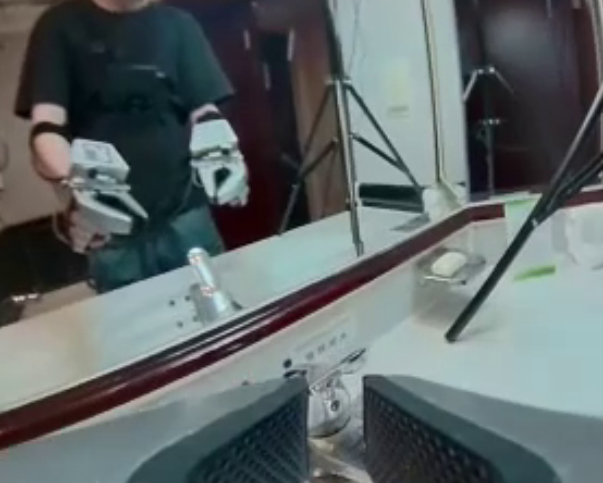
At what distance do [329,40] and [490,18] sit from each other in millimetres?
432

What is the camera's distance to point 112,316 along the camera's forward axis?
654mm

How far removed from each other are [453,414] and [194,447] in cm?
6.4

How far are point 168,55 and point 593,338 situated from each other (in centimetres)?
105.1

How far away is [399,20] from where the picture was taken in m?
0.822

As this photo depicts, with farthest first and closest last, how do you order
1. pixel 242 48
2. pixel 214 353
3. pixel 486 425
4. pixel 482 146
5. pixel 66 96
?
pixel 242 48, pixel 482 146, pixel 66 96, pixel 214 353, pixel 486 425

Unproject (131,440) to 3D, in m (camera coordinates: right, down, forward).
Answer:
(-0.042, 0.049, 0.070)

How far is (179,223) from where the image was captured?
0.863 metres

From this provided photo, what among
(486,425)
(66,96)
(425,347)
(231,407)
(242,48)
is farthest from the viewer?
(242,48)

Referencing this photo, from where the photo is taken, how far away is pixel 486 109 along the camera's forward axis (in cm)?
72.8

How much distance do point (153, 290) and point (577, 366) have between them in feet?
2.676

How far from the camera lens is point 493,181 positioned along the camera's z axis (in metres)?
0.781

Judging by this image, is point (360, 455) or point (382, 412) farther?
point (360, 455)

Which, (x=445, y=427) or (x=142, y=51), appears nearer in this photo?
(x=445, y=427)

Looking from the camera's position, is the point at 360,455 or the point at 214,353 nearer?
the point at 360,455

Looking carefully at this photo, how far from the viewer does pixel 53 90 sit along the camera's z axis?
2.053 ft

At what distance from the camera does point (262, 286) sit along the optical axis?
67.6cm

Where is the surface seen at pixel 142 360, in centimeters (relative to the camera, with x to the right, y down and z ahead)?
(-14.3, 10.8, 27.8)

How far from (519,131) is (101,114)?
103.4 centimetres

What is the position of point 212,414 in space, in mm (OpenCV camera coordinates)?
(-25, 48, 85)

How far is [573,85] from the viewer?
0.582m

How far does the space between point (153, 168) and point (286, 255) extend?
0.399 m

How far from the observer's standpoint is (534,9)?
576 millimetres
